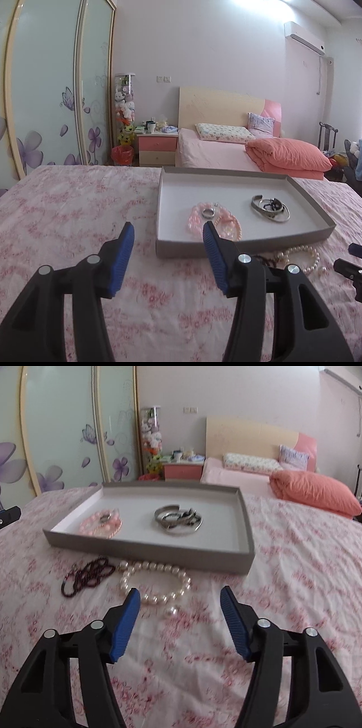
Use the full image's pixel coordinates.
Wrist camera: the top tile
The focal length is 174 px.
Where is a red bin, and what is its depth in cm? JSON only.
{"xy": [122, 155], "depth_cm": 188.0}
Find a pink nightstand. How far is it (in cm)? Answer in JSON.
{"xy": [157, 149], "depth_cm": 196.6}
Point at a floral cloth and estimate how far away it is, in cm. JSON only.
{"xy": [57, 214], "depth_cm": 26.2}
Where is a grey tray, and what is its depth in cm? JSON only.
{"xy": [310, 233], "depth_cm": 19.4}
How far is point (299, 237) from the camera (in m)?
0.196
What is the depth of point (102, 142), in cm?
190.6
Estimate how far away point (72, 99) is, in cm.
112.9
